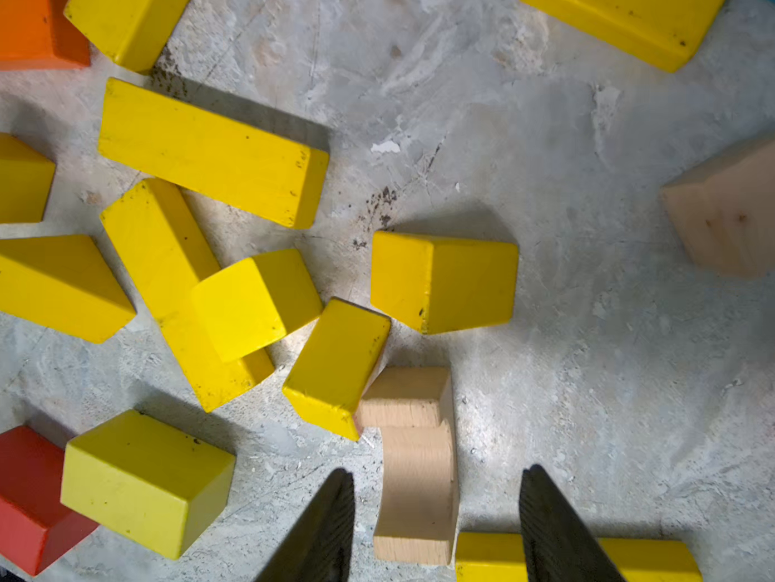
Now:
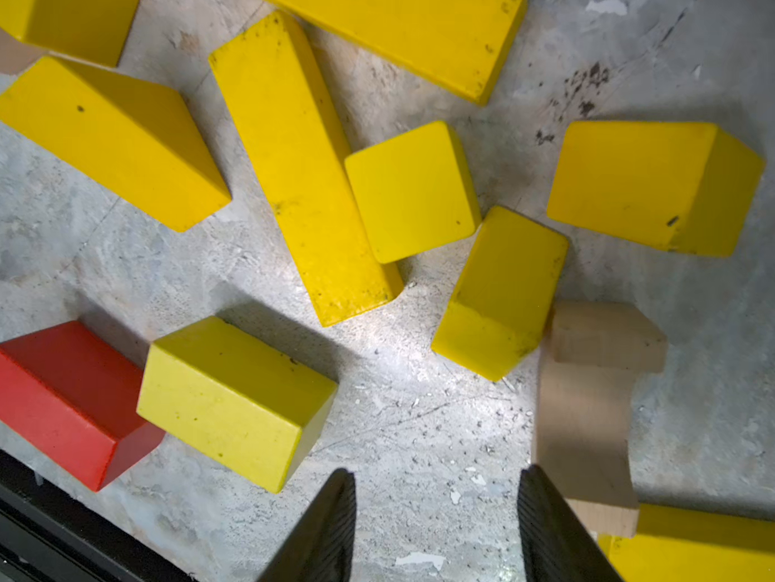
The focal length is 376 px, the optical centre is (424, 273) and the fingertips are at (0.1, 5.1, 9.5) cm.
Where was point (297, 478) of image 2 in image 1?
[212, 544]
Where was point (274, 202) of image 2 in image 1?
[158, 318]
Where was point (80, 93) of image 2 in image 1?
out of view
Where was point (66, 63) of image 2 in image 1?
out of view
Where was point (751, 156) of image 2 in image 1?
[501, 246]
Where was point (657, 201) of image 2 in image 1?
[412, 297]
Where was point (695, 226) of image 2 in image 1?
[440, 314]
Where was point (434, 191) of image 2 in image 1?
[253, 306]
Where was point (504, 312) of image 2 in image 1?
[327, 389]
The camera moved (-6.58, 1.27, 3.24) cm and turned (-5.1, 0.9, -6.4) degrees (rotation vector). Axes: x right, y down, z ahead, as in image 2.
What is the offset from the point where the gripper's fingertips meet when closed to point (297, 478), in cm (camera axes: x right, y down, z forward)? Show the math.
Match in image 1: (212, 544)
Lens distortion: small
With the camera's turn undone = (212, 544) rotated by (5.1, -0.9, 6.4) degrees = (190, 475)
Parallax in x = 190 - 297 = -107 px
Pixels from centre = 190 - 424 = -234 px
Depth = (focal length * move right - pixels from centre * move ahead) / parallax = (376 * (-6.58) - (-234) * 3.24) / (-107) = (-2474.08 - (-758.16)) / (-107) = -1715.92 / (-107) = 16.0 cm
Right of the camera: about -5.4 cm
Down from the camera: about 8.1 cm
From the fingertips = (right, down, depth) - fingertips = (-5.4, 8.1, 16.0) - (0.1, 5.1, 9.5) = (-5.5, 3.0, 6.5) cm
Is that point where the fingertips would close? no
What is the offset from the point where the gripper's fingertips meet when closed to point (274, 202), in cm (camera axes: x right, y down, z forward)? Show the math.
Match in image 1: (158, 318)
Lens distortion: small
With the camera's turn undone = (158, 318) rotated by (5.1, -0.9, 6.4) degrees = (148, 254)
Parallax in x = 148 - 274 = -126 px
Pixels from centre = 148 - 424 = -276 px
Depth = (focal length * move right - pixels from centre * move ahead) / parallax = (376 * (-6.58) - (-276) * 3.24) / (-126) = (-2474.08 - (-894.24)) / (-126) = -1579.84 / (-126) = 12.5 cm
Right of the camera: about -5.0 cm
Down from the camera: about -2.2 cm
From the fingertips = (right, down, depth) - fingertips = (-5.0, -2.2, 12.5) - (0.1, 5.1, 9.5) = (-5.1, -7.3, 3.0) cm
Is that point where the fingertips would close? no
